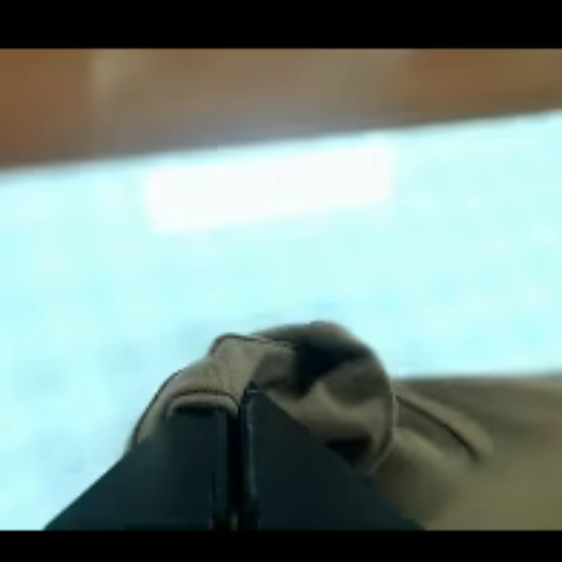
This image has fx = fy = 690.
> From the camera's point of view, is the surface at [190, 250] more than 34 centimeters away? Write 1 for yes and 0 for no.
1
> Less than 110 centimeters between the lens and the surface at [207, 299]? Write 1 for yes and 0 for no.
1
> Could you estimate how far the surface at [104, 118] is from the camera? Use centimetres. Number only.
70.2
